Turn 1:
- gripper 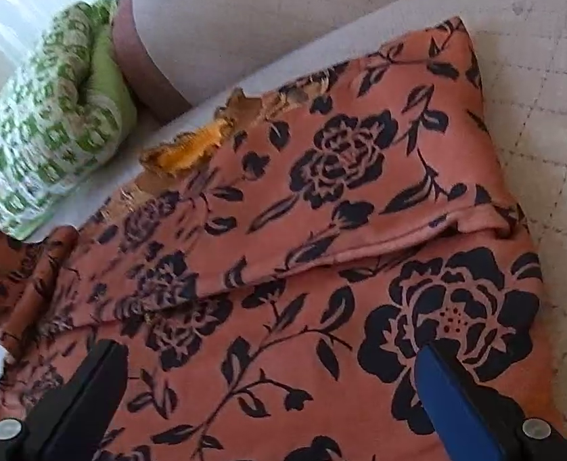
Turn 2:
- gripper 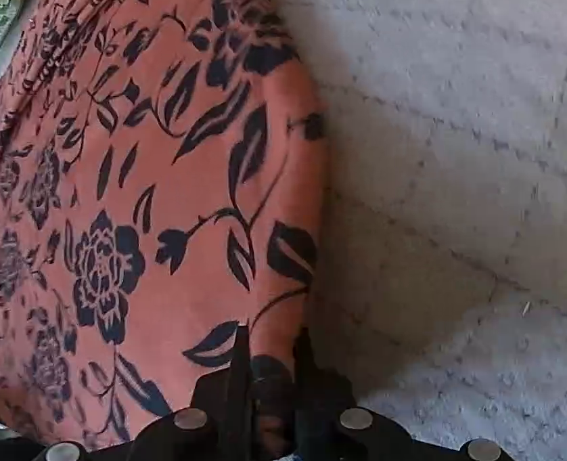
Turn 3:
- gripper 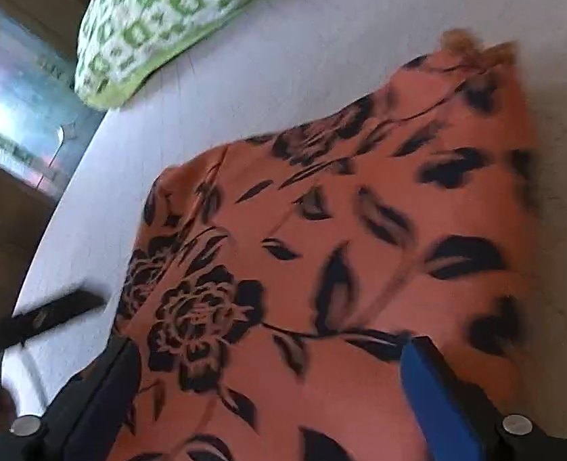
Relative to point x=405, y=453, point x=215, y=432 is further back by 2.2 inches.
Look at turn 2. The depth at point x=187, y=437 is 2.9 inches.
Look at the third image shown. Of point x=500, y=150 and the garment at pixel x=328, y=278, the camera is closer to point x=500, y=150.
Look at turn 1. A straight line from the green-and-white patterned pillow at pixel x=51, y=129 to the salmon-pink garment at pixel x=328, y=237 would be 20.2 inches long.
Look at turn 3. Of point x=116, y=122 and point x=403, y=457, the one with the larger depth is point x=116, y=122.
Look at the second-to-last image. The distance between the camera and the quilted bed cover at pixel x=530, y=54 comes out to 4.5 inches.
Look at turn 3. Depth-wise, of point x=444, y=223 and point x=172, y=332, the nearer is point x=444, y=223.
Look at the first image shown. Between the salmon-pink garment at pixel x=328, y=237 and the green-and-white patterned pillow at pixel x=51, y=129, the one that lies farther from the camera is the green-and-white patterned pillow.
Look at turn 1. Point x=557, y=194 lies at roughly 6.4 inches from the camera.
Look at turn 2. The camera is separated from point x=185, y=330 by 6.8 inches.
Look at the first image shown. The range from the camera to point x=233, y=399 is 8.1 inches.
